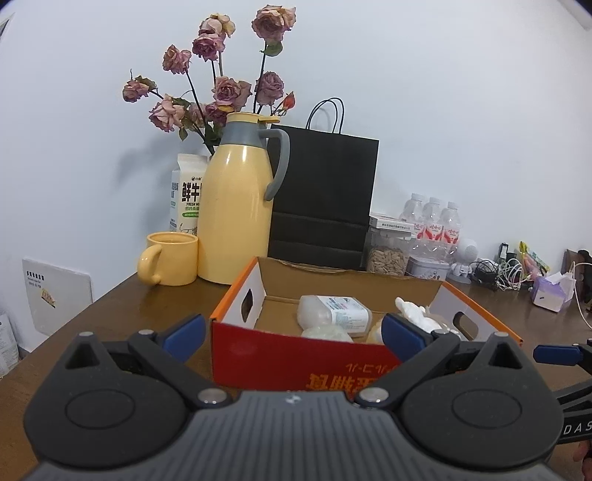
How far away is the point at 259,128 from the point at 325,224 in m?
0.264

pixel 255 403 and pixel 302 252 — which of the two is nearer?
pixel 255 403

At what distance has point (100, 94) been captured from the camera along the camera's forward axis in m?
0.623

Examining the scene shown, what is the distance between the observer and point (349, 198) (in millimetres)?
615

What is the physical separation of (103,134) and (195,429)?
0.918m

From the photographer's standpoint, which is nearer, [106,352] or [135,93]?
[106,352]

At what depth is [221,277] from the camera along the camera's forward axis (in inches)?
19.01

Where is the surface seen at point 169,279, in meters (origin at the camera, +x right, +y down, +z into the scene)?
(-0.213, 0.056, 0.438)

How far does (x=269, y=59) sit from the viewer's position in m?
0.641

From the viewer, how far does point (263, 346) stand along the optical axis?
0.714ft

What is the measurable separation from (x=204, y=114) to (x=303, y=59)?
335 mm

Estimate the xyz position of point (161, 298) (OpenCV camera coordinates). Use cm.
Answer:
(-20.5, 8.0, 39.0)

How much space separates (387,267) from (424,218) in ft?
0.711

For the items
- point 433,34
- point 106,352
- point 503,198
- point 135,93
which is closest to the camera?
point 106,352

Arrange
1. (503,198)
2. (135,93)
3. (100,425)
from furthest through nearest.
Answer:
(503,198)
(135,93)
(100,425)

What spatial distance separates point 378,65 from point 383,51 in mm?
56

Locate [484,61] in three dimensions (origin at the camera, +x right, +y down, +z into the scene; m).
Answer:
(0.673, -0.652, 0.628)

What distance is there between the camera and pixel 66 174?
66.9cm

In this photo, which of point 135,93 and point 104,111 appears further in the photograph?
point 104,111

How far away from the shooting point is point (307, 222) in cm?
62.3

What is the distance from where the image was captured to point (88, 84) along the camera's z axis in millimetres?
609

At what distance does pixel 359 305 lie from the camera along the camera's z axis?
370 millimetres

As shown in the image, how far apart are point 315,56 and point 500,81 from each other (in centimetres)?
67.9
